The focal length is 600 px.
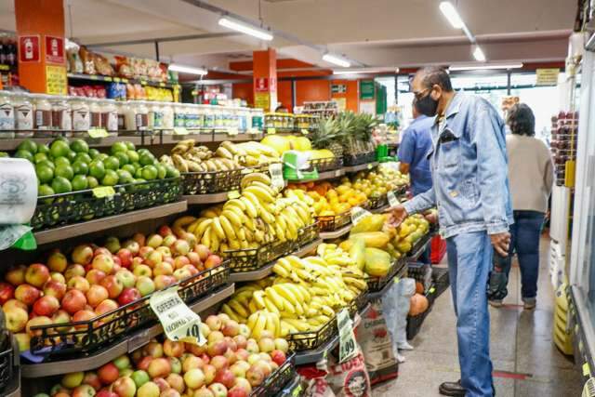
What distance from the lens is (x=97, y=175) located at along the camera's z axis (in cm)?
247

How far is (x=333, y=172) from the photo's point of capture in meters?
5.12

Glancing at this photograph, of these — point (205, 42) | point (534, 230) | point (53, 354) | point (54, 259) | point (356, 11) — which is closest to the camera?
point (53, 354)

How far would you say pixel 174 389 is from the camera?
2.40m

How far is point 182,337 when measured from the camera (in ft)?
7.89

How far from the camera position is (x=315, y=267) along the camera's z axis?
3.70m

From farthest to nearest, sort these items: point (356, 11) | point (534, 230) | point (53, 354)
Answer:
point (356, 11), point (534, 230), point (53, 354)

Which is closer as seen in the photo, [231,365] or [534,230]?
[231,365]

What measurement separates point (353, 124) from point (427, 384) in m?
2.75

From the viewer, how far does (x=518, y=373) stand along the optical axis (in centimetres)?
434

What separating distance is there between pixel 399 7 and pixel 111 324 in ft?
40.1

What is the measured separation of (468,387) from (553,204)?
172 inches

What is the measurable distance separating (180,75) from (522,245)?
727 inches

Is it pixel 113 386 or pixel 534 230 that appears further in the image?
pixel 534 230

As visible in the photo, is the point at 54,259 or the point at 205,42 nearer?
the point at 54,259

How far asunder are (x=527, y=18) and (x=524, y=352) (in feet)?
33.0

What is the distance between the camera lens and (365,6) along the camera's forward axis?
13055 mm

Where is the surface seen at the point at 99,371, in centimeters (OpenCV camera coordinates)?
(-75, 65, 228)

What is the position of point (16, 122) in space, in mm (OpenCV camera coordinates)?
(-1131, -306, 2428)

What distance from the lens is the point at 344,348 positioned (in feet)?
11.0

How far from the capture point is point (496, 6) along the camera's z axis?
41.5 feet

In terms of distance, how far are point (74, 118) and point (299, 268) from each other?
153 cm

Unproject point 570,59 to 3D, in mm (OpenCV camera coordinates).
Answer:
(2422, -1229, 5359)
